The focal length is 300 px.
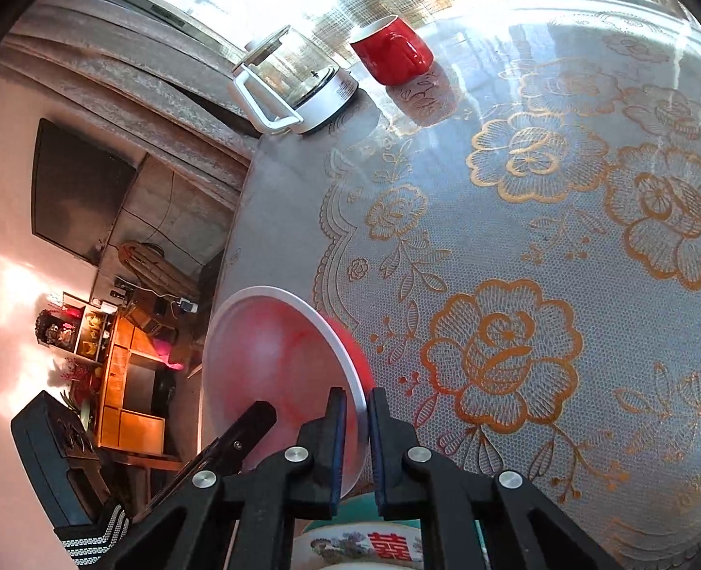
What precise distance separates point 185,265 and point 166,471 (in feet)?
5.686

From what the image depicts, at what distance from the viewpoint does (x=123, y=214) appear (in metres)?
1.171

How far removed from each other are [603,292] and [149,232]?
5.583 ft

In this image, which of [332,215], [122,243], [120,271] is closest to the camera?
[332,215]

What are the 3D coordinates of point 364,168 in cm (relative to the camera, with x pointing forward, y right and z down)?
(29.4, 1.4, -12.2)

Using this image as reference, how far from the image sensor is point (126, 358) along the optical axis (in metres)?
1.888

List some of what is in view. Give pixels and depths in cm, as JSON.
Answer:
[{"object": "teal-rimmed plate", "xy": [363, 554], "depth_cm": 10.2}]

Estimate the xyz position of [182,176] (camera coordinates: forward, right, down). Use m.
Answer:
(0.978, -0.653, -0.440)

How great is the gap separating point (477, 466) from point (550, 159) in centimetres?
20.6

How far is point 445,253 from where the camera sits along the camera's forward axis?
0.634 feet

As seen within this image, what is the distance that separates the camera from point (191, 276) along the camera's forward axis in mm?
1593

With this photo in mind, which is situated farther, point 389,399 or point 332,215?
point 332,215

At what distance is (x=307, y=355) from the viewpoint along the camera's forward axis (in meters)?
0.176

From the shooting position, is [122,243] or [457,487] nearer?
[457,487]

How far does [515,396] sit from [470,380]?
0.028 metres

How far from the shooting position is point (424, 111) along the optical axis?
0.906 feet

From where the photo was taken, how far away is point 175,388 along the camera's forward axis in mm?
2195

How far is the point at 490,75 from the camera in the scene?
0.240 meters
